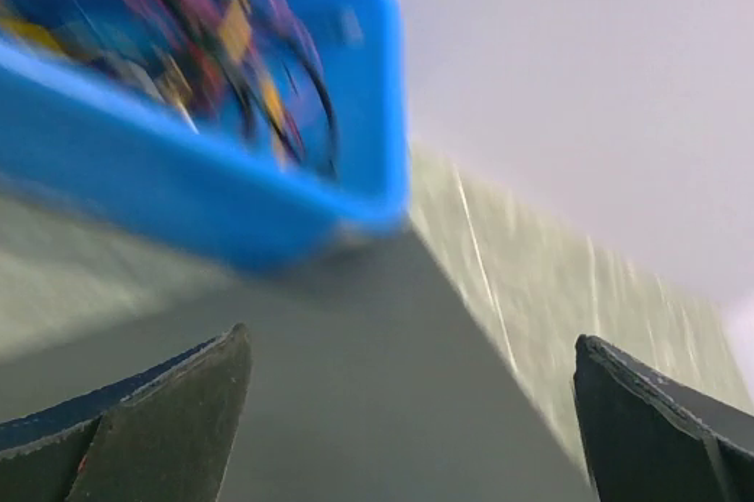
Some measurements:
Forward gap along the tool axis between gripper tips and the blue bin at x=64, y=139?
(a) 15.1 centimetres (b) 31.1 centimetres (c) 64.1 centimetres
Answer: a
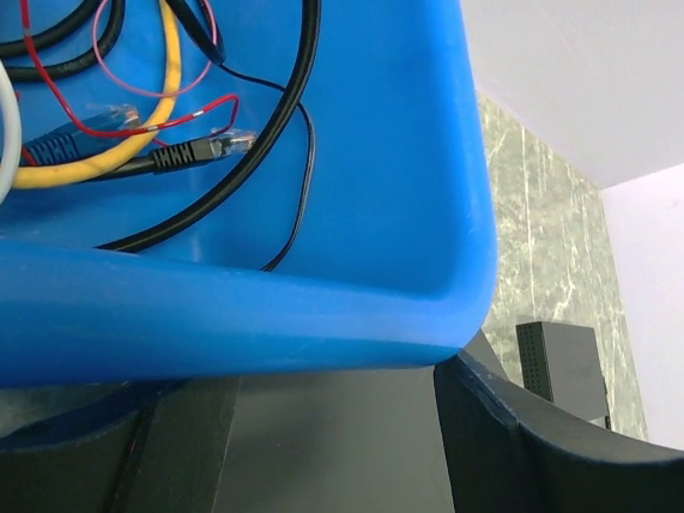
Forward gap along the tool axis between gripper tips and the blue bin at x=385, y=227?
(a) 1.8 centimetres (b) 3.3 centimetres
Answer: b
